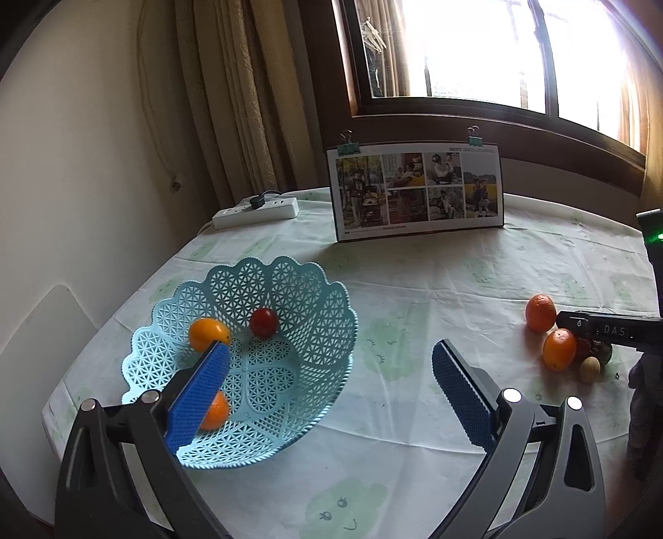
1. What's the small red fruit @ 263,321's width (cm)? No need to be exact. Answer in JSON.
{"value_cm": 3}
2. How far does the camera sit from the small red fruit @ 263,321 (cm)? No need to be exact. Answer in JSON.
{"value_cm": 24}
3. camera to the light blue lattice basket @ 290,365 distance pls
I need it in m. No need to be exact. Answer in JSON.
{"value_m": 0.22}
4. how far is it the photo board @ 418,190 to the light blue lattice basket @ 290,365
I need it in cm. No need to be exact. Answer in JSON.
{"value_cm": 30}
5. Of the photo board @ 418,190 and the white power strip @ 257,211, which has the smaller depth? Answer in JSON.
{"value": "photo board"}
